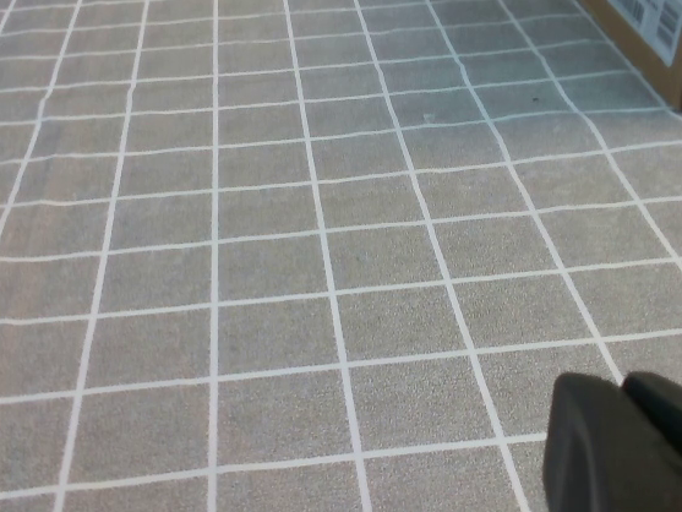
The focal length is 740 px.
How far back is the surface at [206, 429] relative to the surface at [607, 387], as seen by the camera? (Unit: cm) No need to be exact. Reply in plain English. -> 15 cm behind.
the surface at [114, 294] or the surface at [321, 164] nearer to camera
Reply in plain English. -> That would be the surface at [114, 294].
